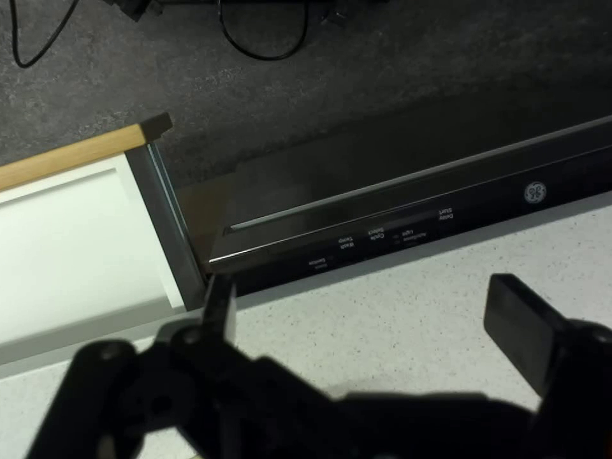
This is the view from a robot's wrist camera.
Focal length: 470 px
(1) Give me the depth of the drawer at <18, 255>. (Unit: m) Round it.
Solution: about 0.47 metres
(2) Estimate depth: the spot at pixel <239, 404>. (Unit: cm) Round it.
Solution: about 9 centimetres
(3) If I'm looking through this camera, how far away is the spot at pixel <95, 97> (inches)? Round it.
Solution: about 44 inches
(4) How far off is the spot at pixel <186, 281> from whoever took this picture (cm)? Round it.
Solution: about 44 centimetres
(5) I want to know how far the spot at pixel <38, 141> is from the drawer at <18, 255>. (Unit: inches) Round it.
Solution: about 32 inches
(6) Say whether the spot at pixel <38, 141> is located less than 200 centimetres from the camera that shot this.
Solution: yes
